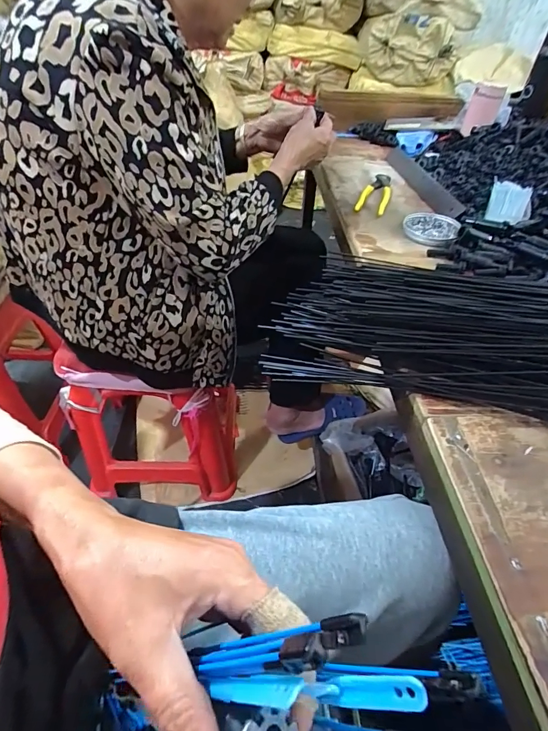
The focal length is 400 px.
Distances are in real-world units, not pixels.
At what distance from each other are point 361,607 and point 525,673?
113 millimetres

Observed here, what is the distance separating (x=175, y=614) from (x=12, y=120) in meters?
0.604

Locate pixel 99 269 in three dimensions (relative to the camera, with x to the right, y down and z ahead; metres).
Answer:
(-0.269, -0.148, 0.615)

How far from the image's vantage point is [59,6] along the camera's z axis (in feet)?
1.441

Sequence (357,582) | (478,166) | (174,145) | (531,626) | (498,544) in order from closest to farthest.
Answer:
1. (531,626)
2. (498,544)
3. (357,582)
4. (174,145)
5. (478,166)

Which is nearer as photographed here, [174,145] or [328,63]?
[174,145]

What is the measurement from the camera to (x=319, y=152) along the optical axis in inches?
26.43

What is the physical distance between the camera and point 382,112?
972mm

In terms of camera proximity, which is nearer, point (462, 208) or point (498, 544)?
point (498, 544)

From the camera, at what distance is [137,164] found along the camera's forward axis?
49.3 centimetres

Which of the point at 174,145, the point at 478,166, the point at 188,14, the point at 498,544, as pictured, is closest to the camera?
the point at 498,544

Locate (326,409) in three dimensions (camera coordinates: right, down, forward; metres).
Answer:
(0.136, 0.115, 1.028)

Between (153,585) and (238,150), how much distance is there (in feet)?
2.787

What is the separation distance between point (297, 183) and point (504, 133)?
138.3 centimetres

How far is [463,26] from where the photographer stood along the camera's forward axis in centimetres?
162.9

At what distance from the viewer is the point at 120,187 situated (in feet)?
1.728

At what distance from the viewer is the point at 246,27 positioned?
1.777m

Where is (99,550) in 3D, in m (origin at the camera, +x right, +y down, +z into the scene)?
(-0.087, 0.092, 0.199)

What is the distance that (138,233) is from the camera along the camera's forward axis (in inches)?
23.78

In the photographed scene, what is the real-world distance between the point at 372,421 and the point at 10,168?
0.858 metres

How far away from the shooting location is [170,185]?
0.515 m

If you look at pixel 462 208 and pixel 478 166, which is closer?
pixel 462 208

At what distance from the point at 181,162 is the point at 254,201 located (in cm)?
12.7
